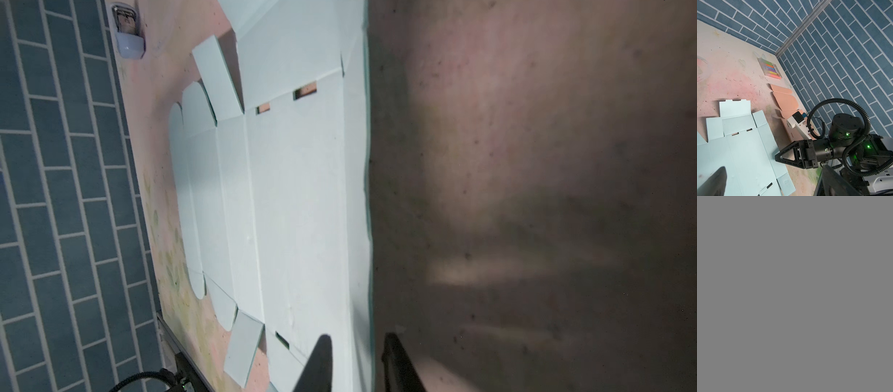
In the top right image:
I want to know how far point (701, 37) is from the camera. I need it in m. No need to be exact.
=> 0.33m
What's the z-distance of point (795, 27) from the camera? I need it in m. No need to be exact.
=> 0.80m
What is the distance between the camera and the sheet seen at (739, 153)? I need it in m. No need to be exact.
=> 0.24m
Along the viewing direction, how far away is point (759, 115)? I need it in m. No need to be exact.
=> 0.35m
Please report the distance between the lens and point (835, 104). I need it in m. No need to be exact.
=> 0.77m
